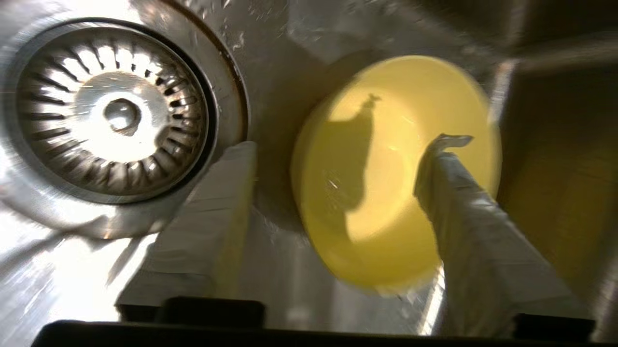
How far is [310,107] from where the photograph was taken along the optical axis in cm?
23.2

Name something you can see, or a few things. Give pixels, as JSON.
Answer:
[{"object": "yellow bowl", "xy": [386, 193]}, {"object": "drain strainer", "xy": [114, 113]}]
